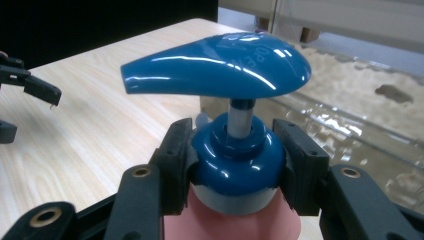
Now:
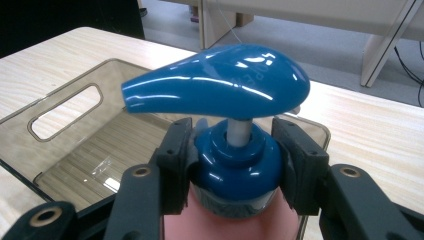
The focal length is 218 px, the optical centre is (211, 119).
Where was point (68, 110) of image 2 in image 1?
hidden
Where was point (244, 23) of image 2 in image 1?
[308, 40]
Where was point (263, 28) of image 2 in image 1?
[328, 47]
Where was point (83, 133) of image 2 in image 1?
hidden
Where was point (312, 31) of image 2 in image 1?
[382, 56]
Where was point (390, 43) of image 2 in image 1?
out of view
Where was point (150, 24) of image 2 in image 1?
hidden
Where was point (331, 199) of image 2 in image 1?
on the gripper
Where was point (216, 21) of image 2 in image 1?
[283, 34]
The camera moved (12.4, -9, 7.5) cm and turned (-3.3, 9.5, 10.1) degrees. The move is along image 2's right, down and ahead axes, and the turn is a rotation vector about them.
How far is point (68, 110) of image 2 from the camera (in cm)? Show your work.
Match in image 1: hidden, so can't triangulate
Depth ≈ 32.2 cm
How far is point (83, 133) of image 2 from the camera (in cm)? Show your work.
Match in image 1: hidden, so can't triangulate
Depth ≈ 27.2 cm
